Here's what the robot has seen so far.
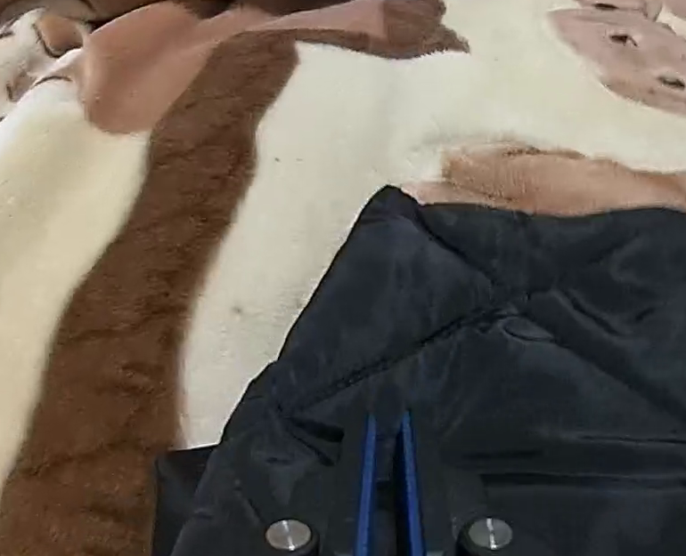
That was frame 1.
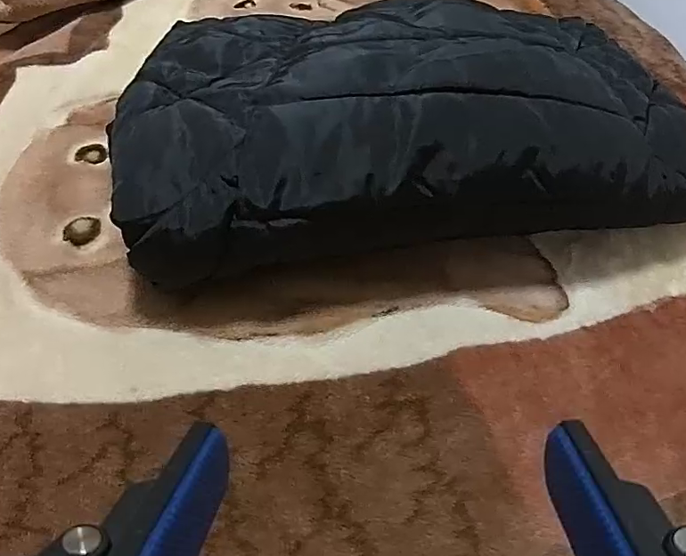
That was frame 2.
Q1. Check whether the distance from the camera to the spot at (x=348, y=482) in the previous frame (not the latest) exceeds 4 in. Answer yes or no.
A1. No

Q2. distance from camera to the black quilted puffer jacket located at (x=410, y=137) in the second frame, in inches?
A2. That's 13.2 in.

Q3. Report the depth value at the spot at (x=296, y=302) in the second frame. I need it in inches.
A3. Depth: 14.4 in.

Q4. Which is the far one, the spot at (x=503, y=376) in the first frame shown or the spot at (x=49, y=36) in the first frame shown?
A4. The spot at (x=49, y=36) in the first frame shown is farther.

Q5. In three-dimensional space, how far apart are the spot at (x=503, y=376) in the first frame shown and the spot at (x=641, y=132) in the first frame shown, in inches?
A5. Around 10.8 in, point to point.

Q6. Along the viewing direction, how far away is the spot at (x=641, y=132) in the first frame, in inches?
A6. I'd say 12.8 in.

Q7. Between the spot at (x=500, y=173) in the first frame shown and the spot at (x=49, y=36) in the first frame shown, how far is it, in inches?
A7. About 12.7 in, straight-line.

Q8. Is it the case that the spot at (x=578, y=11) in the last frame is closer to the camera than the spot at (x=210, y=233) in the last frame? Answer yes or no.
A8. No

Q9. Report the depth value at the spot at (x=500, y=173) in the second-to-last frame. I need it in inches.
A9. Depth: 10.8 in.

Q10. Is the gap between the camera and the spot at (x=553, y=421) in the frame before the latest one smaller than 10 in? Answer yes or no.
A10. Yes

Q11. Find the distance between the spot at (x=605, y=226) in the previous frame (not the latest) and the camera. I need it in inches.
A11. Approximately 6.8 in.

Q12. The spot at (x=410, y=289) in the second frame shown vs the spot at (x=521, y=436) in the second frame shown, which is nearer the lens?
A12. Looks like the spot at (x=521, y=436) in the second frame shown.

